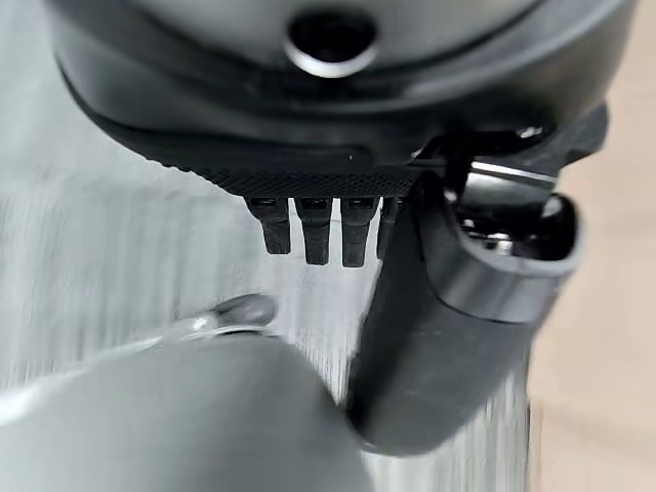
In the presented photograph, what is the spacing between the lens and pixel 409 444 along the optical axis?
7.7 centimetres

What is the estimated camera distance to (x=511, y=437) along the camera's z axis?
680 mm

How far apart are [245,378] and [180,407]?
0.041 meters

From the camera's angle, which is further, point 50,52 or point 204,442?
point 50,52

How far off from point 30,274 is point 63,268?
0.040 meters

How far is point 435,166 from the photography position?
5.5 centimetres

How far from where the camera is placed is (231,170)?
6.9cm

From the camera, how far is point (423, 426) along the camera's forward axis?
2.81 inches

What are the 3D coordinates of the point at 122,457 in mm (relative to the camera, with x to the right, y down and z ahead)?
(-71, 65, 100)

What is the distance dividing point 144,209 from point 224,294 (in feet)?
0.572

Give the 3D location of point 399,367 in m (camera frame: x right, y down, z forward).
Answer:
(0.012, 0.023, 0.066)

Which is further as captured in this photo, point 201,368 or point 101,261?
point 101,261

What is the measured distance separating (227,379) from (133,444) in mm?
46

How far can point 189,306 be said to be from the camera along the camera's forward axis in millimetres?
490

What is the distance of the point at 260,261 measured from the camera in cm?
52.3

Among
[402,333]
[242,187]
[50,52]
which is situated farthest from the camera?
[50,52]

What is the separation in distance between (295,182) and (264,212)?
5.4cm

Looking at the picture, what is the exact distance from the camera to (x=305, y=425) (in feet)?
0.249

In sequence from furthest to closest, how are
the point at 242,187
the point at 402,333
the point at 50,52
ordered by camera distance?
the point at 50,52 → the point at 242,187 → the point at 402,333

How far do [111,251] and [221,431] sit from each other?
18.53 inches

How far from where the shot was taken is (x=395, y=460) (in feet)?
1.973

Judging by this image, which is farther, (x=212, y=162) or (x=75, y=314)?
(x=75, y=314)

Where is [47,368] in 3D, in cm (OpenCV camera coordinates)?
(-41.6, 15.6, 43.5)
